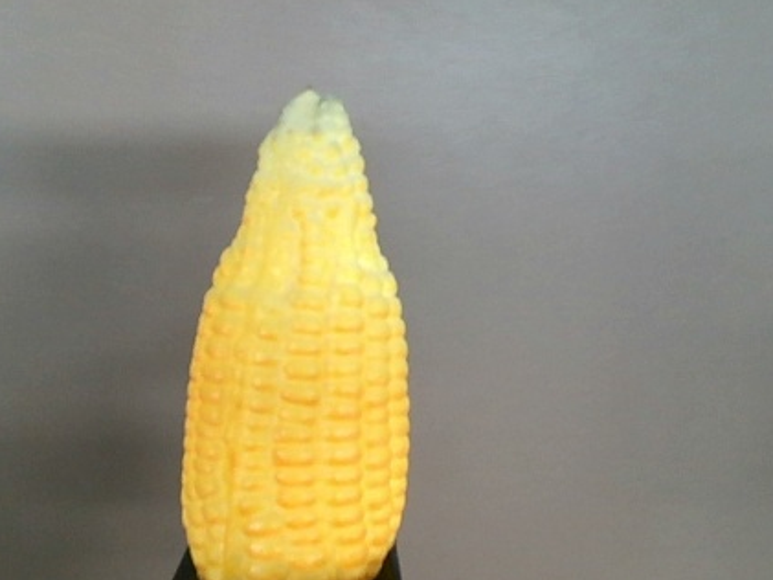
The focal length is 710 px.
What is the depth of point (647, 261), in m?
0.363
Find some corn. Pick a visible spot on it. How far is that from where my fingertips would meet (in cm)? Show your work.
Where the fingertips would meet: at (293, 566), depth: about 16.4 cm
Corn: at (296, 413), depth: about 13.8 cm
Forward = object depth - fingertip depth = 13.8 - 16.4 = -2.6 cm
Right of the fingertips: about 0.2 cm
Down from the fingertips: about -3.9 cm
Total distance = sqrt(forward^2 + right^2 + down^2) = sqrt((-2.6)^2 + 0.2^2 + (-3.9)^2) = 4.7 cm
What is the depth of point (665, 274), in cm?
36.5
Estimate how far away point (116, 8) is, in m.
0.332
